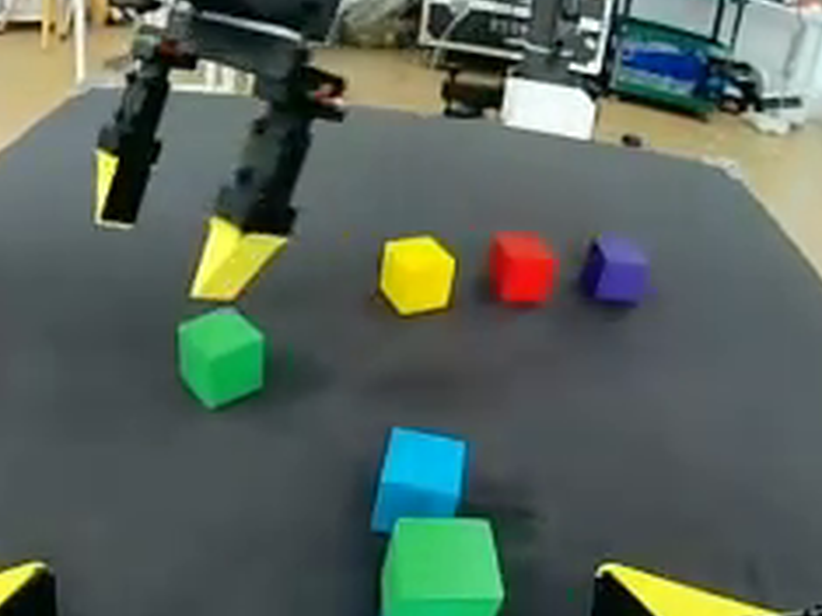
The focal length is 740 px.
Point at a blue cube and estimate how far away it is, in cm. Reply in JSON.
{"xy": [417, 484], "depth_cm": 26.8}
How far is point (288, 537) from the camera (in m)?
0.278
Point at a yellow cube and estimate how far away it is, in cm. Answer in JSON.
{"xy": [417, 264], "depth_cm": 40.9}
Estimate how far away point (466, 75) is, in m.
3.366
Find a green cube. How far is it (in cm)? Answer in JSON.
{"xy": [442, 589], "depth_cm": 19.4}
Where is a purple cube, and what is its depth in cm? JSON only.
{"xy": [613, 281], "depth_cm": 44.3}
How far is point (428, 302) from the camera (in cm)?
41.9
